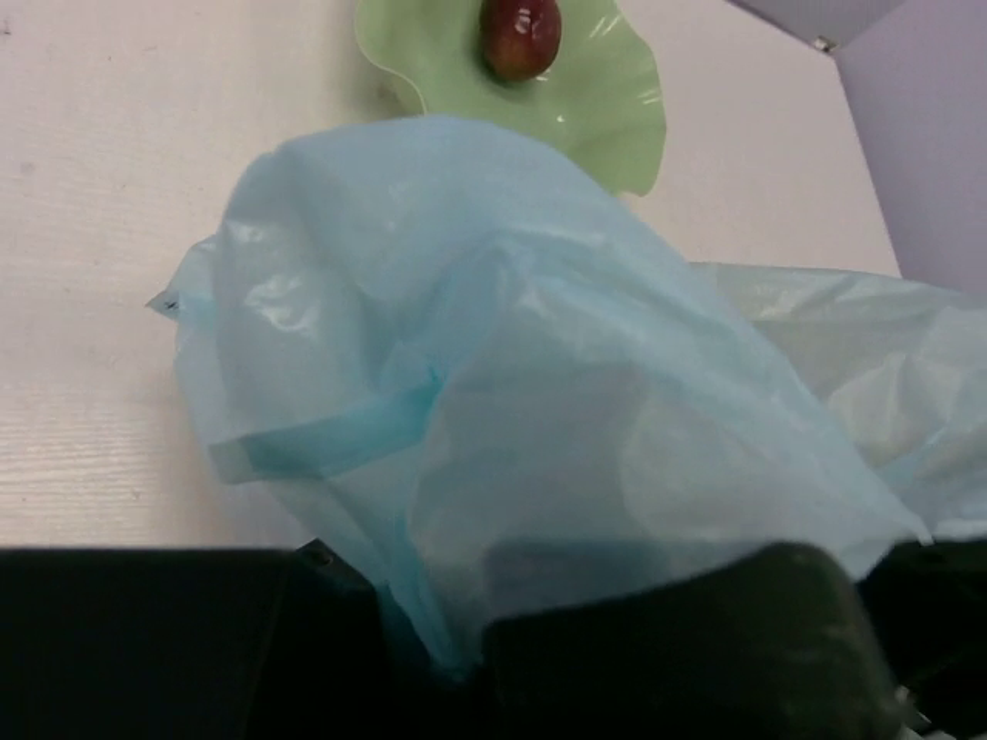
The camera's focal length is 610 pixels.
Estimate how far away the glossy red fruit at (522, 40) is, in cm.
40.9
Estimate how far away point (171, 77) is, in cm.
31.9
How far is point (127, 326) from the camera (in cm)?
27.3
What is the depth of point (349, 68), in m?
0.380
